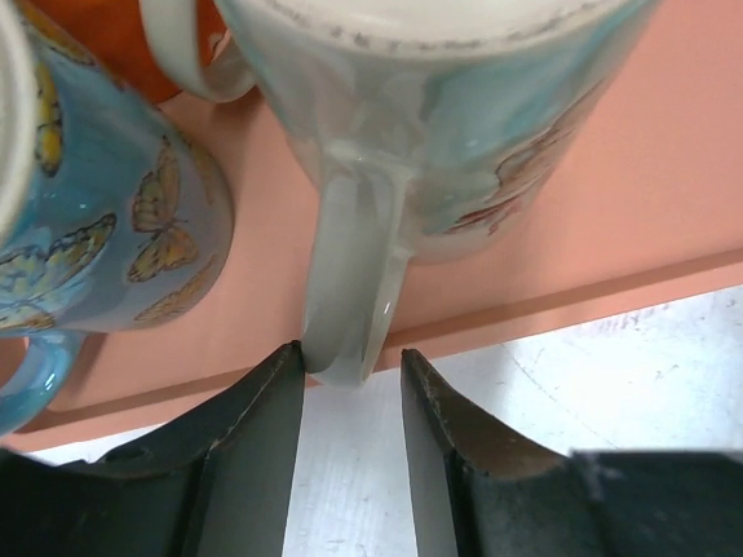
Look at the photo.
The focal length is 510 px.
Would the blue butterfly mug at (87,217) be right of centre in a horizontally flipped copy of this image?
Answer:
Yes.
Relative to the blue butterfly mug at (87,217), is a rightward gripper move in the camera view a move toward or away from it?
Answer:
Away from.
